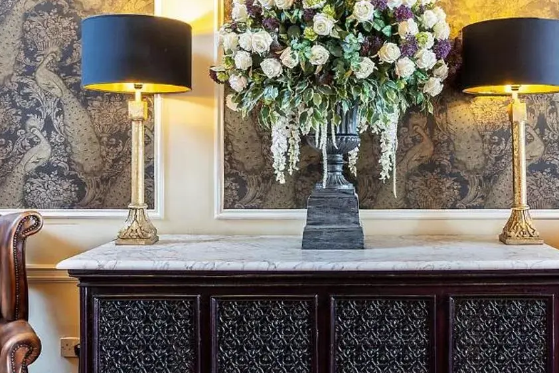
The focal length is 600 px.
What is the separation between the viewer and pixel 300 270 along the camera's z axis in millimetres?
2414

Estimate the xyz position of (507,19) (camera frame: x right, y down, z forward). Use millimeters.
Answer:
(997, -727, 2489)

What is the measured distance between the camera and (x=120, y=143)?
10.5 ft

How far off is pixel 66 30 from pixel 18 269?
121cm

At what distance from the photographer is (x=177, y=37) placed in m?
2.78

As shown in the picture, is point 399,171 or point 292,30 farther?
point 399,171

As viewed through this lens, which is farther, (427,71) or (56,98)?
(56,98)

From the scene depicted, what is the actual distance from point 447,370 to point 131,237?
1518 millimetres

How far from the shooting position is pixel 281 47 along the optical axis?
8.21ft

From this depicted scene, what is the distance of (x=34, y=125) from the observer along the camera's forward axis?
3217mm

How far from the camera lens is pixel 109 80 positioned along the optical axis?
269 cm

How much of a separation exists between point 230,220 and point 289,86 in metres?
0.90

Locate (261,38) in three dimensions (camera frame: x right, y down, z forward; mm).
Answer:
(-63, -605, 2436)

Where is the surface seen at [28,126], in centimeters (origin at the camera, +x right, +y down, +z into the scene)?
(-126, -32, 322)

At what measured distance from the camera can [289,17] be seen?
2470 millimetres

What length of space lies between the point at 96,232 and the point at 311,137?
1.25m

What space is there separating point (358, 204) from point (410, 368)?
74 centimetres

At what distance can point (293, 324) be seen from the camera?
246 centimetres

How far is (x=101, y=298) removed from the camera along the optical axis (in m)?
2.51

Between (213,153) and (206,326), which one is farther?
(213,153)

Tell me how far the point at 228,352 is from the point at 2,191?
5.12 ft
